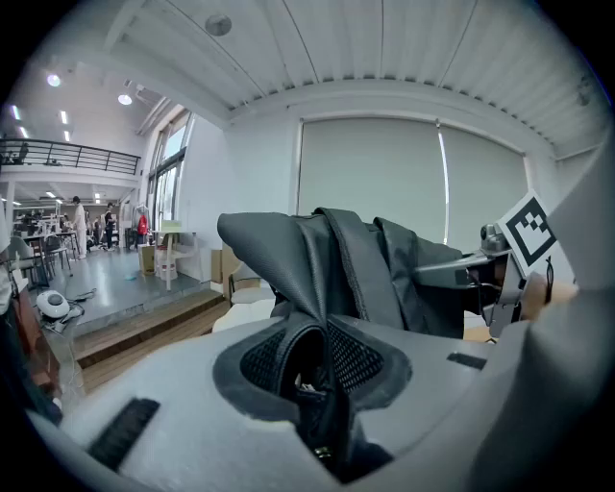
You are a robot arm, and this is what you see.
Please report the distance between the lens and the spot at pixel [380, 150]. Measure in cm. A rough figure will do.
about 138 cm
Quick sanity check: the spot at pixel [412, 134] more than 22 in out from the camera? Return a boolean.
true
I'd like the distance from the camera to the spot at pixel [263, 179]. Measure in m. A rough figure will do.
about 1.61 m
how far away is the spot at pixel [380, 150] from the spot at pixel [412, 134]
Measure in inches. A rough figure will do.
about 19 in
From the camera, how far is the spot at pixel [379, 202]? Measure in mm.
about 1456 mm
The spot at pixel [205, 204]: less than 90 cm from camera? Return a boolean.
false
